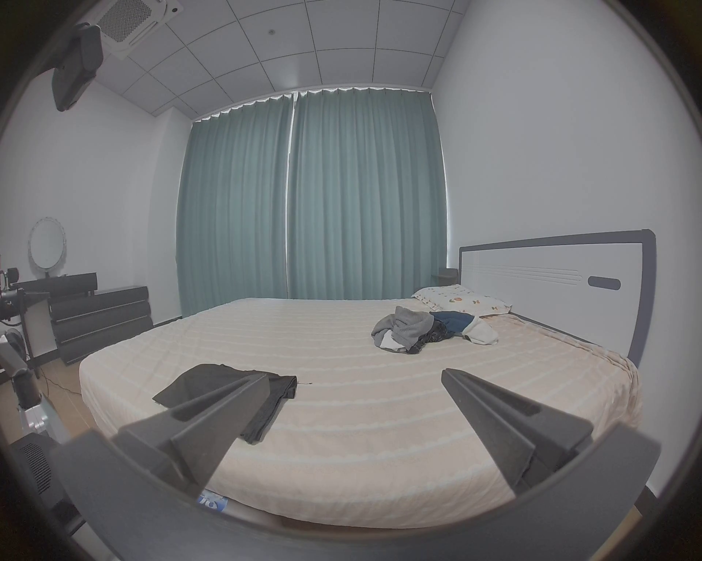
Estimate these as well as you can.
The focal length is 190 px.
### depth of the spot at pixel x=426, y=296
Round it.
140 cm

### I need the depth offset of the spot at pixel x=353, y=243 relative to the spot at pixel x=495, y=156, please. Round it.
93 cm

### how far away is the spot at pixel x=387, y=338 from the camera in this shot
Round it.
69 cm

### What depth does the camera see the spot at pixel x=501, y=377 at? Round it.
42 cm

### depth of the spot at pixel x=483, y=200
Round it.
119 cm

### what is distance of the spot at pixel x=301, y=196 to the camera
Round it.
186 cm

